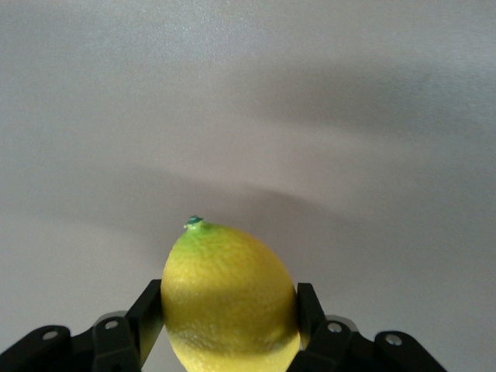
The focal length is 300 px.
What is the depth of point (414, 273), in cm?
21.8
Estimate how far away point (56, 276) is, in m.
0.255
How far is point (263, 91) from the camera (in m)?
0.180
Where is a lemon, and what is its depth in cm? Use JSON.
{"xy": [228, 290], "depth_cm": 11.7}
